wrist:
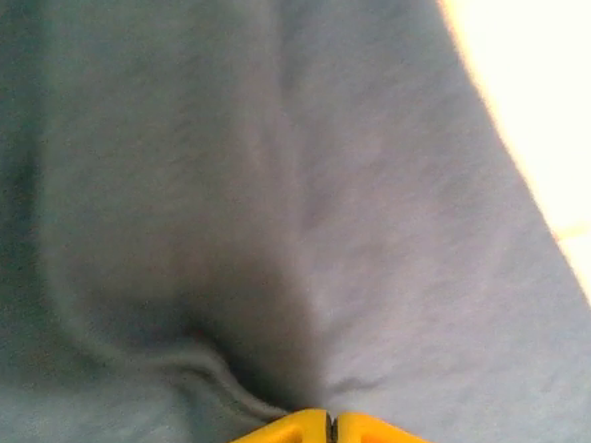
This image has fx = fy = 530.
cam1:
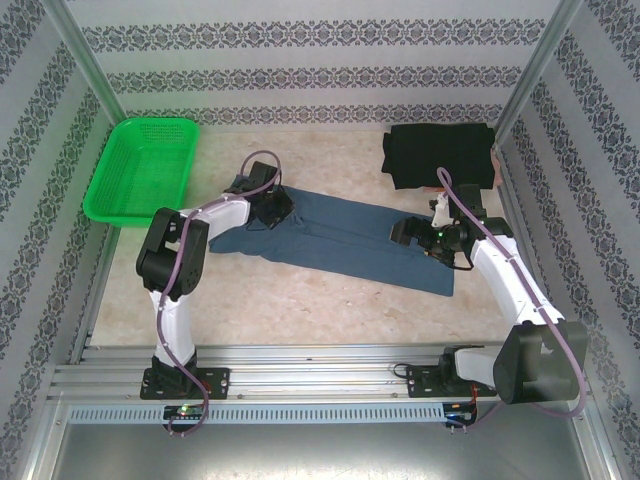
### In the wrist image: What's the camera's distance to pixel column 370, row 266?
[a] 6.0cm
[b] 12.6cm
[b]

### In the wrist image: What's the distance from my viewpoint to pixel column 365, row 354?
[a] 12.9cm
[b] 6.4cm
[a]

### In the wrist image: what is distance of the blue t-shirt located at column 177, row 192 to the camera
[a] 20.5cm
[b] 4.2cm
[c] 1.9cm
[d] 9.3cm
[d]

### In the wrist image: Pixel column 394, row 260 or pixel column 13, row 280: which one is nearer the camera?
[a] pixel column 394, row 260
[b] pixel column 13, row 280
[b]

